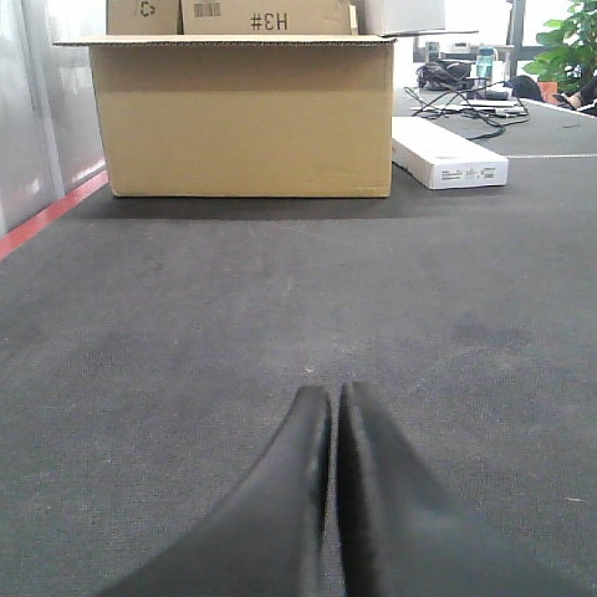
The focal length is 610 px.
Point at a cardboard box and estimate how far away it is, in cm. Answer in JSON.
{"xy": [207, 115], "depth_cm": 94.2}
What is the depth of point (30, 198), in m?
0.966
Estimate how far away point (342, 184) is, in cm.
98.6
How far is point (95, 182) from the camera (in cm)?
113.8
